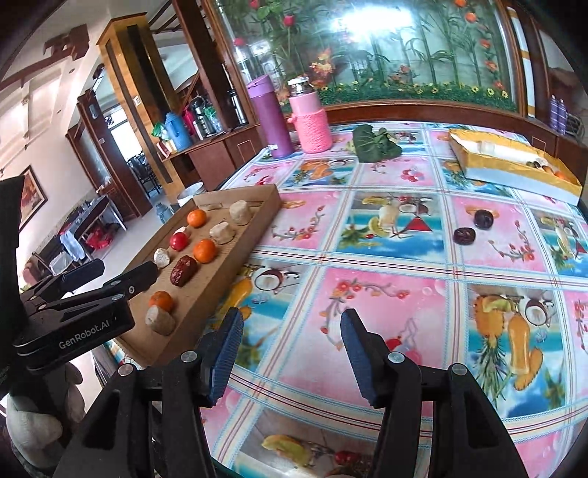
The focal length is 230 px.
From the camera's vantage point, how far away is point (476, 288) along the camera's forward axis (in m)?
0.157

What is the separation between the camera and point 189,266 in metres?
0.274

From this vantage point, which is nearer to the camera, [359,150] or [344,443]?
[344,443]

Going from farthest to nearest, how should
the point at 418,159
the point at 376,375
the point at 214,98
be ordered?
1. the point at 214,98
2. the point at 418,159
3. the point at 376,375

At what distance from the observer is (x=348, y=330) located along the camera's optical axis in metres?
0.102

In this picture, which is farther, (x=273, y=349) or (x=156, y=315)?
(x=156, y=315)

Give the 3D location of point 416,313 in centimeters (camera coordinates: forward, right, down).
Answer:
(16.7, 10.7, 5.1)

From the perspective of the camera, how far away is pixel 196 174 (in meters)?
2.078

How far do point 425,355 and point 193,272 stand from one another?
0.916ft

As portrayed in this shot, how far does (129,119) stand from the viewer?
5.109 ft

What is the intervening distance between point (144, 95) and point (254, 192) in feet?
6.972

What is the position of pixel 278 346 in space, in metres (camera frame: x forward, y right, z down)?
(0.186, -0.011, 0.081)

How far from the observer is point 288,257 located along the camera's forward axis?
266 mm

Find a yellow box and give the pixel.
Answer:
[514, 165]

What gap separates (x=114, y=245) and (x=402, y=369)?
12.675 ft

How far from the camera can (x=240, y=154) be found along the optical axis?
1.491 m

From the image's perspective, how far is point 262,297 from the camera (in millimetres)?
233

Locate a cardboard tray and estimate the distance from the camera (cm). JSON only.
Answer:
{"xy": [235, 257], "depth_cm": 25.6}

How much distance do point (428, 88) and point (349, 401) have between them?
56.78 inches
